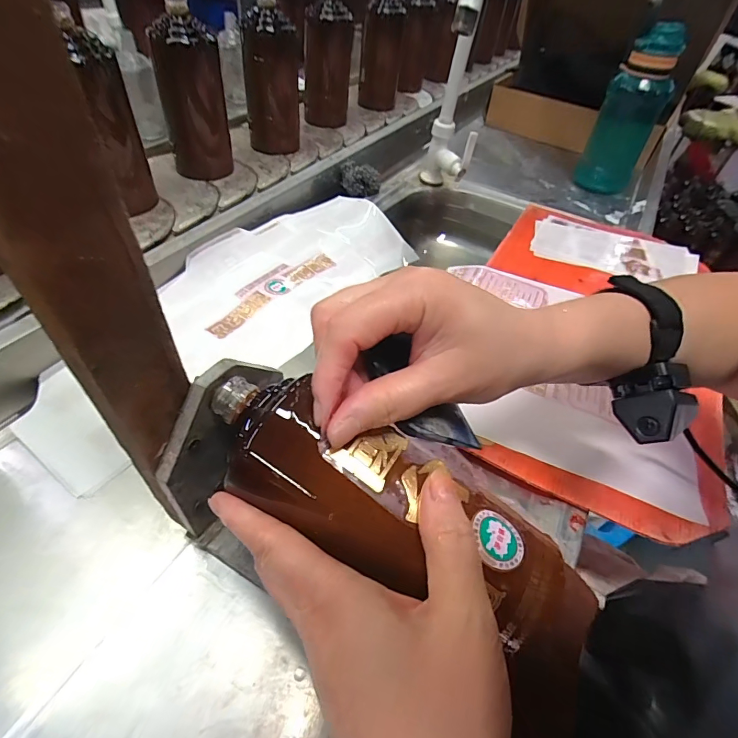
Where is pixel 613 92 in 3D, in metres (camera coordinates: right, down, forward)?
(0.385, -0.436, 0.656)

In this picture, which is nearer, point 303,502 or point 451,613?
point 451,613

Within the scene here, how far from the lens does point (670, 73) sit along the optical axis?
0.633m

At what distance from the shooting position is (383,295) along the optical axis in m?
0.185

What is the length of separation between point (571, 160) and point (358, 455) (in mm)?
873

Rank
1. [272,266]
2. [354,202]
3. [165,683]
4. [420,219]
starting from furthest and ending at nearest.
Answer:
1. [420,219]
2. [354,202]
3. [272,266]
4. [165,683]

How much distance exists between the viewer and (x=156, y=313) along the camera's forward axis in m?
0.184

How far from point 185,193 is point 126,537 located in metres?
0.442

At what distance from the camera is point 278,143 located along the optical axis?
67.4 centimetres

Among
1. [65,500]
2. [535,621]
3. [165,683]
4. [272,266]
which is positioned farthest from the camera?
[272,266]

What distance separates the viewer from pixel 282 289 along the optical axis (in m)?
0.476

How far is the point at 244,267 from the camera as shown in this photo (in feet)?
1.649

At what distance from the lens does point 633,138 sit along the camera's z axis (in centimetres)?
74.5

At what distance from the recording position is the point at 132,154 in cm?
47.9

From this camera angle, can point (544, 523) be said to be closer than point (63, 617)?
No

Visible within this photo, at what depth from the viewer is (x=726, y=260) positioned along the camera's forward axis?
5.178 feet

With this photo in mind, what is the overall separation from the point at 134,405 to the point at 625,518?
13.42 inches

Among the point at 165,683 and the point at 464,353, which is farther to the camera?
the point at 165,683

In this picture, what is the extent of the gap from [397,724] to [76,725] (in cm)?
20.2

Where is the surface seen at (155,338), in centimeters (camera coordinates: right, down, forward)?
(-9.6, -1.4, 18.8)

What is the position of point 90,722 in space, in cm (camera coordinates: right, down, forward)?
(-15.0, 19.0, 22.4)

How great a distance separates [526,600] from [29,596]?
0.985 feet

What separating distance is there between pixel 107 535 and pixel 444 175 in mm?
675
